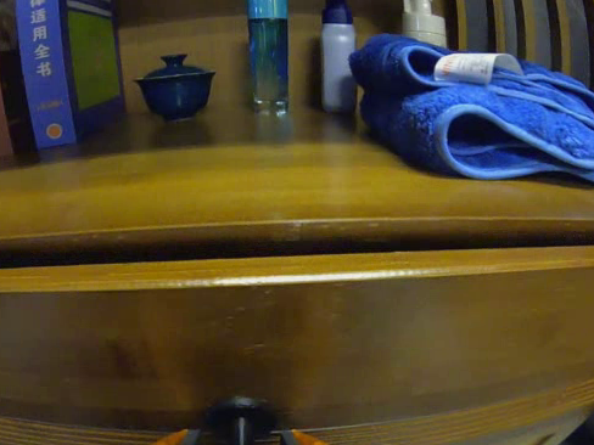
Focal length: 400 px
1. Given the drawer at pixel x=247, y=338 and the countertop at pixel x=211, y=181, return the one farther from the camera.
the countertop
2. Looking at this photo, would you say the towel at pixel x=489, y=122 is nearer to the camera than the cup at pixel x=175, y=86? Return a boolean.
true
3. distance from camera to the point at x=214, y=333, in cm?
9.9 centimetres
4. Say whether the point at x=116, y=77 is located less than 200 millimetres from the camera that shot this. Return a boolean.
false
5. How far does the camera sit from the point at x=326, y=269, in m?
0.099 metres
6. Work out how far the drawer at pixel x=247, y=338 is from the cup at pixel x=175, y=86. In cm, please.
29.3 centimetres
